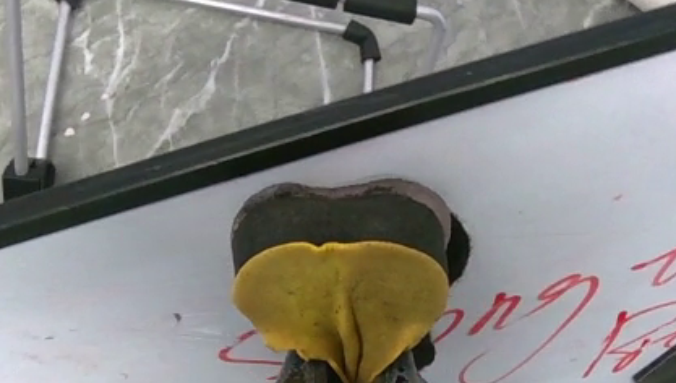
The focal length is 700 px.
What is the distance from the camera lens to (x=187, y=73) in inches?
14.31

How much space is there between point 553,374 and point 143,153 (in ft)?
0.744

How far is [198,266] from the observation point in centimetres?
14.4

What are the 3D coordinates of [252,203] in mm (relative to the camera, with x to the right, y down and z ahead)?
(-15, 2, 128)

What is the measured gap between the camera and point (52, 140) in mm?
340

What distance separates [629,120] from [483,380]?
0.096 m

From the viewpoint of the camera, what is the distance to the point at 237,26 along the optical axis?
14.83 inches

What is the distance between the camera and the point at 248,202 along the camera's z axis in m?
0.130

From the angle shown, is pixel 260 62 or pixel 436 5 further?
pixel 436 5

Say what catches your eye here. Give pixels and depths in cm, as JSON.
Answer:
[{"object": "yellow eraser", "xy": [344, 294], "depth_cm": 11.9}]

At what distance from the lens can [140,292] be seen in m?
0.148

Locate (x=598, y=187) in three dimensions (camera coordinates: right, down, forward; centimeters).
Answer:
(5.2, -0.1, 13.6)

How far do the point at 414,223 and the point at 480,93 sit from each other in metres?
0.025

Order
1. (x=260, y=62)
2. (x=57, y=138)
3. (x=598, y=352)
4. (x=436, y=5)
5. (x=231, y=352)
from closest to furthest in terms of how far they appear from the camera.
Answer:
(x=231, y=352) < (x=598, y=352) < (x=57, y=138) < (x=260, y=62) < (x=436, y=5)

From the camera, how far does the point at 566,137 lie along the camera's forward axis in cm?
12.5

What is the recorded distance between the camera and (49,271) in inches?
5.54

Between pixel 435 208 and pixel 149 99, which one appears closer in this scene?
pixel 435 208

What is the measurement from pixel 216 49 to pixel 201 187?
0.832 ft
